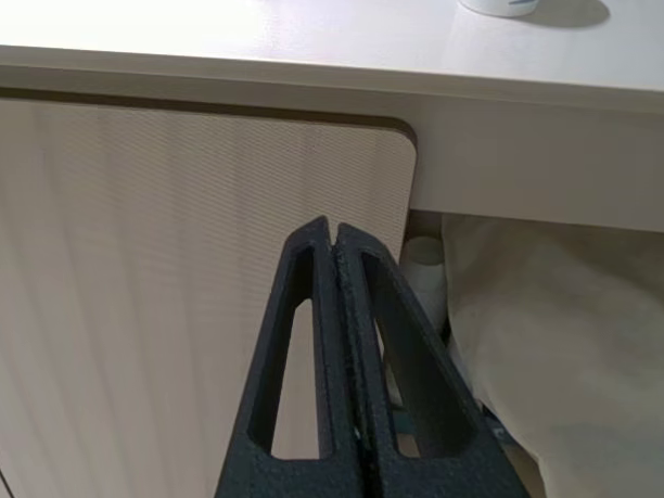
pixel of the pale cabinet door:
(119, 309)
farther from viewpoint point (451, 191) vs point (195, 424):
point (195, 424)
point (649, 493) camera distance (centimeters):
75.6
